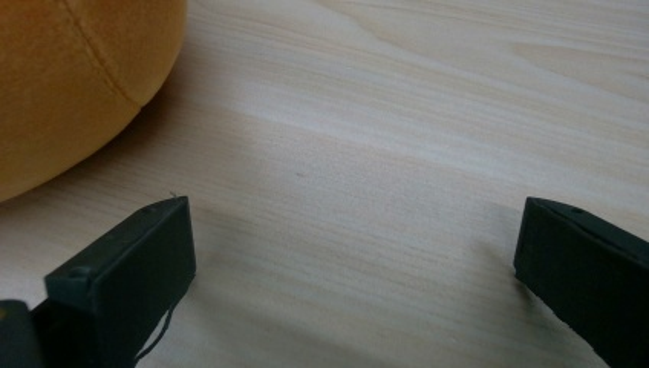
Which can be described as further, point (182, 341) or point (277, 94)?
point (277, 94)

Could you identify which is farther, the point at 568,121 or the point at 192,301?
the point at 568,121

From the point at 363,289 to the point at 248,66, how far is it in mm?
97

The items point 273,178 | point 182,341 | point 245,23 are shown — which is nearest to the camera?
point 182,341

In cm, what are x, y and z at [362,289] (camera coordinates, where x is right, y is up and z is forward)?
(1.1, -3.1, 9.8)

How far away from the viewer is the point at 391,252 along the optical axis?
102mm

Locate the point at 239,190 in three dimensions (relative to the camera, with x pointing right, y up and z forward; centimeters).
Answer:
(-2.8, -0.2, 11.2)

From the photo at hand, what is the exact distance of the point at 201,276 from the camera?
3.95 inches

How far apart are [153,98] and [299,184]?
0.228 feet

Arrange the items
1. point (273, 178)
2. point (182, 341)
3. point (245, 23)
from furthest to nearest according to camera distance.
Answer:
point (245, 23) > point (273, 178) > point (182, 341)

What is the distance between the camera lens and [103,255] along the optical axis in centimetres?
5.8

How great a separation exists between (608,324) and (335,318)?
6.1cm

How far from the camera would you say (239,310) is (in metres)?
0.096

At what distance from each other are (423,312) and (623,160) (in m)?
0.091

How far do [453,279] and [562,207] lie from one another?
0.119 feet

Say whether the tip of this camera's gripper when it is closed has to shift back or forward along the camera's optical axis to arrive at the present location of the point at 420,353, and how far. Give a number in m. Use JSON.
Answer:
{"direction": "back", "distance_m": 0.022}

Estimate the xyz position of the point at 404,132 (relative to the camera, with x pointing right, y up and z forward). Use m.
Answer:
(0.030, 0.019, 0.121)

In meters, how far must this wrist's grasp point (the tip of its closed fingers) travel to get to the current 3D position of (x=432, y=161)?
0.032

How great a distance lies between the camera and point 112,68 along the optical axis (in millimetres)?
88

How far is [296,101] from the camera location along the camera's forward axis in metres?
0.128

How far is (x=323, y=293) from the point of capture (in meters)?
0.097

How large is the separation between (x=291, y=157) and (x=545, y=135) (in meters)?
0.092

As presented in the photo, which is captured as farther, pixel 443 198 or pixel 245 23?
pixel 245 23

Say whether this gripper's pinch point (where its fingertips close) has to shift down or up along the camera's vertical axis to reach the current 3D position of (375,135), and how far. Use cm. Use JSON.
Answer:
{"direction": "up", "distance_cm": 2.4}

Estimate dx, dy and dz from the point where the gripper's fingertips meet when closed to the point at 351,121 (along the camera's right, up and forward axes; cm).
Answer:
(0.1, 2.9, 1.1)

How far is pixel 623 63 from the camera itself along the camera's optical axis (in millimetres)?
133

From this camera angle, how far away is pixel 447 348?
91 mm
